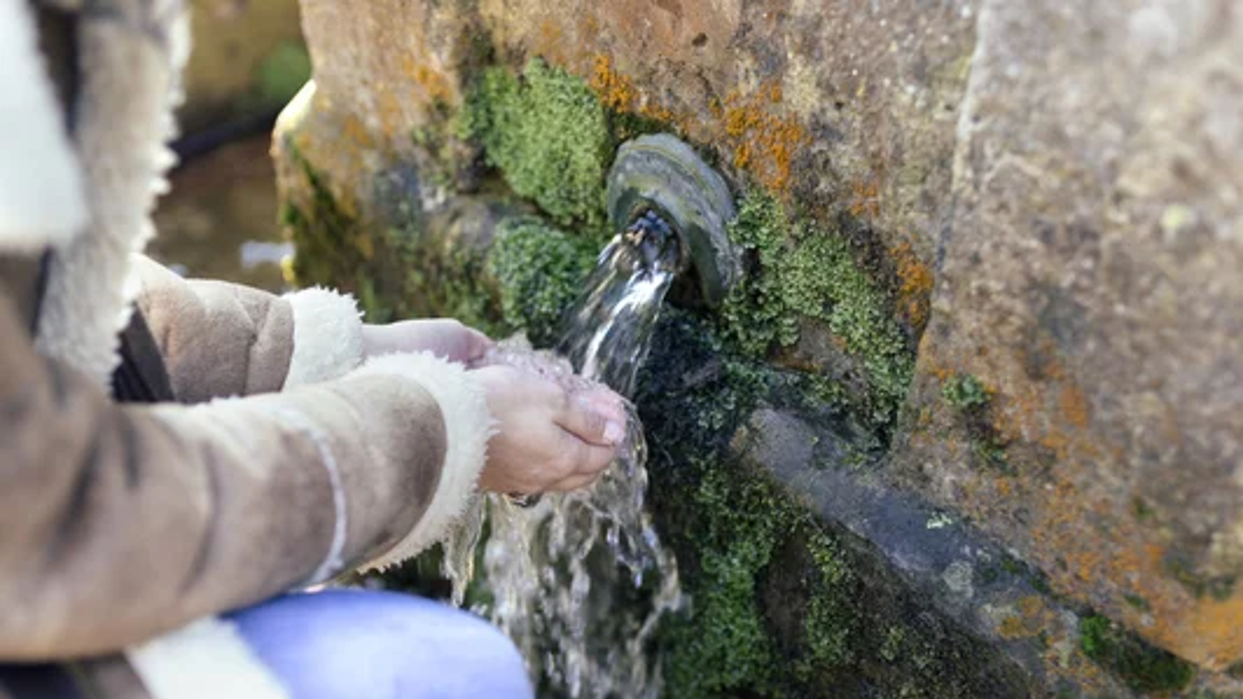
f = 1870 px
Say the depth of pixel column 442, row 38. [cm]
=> 166.1
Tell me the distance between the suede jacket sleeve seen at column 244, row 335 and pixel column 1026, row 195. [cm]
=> 58.9
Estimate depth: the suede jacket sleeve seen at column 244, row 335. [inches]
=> 55.0
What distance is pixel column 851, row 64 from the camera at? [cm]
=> 132.8
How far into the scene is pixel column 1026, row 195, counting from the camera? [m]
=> 1.193
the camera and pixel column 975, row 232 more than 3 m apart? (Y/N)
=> N
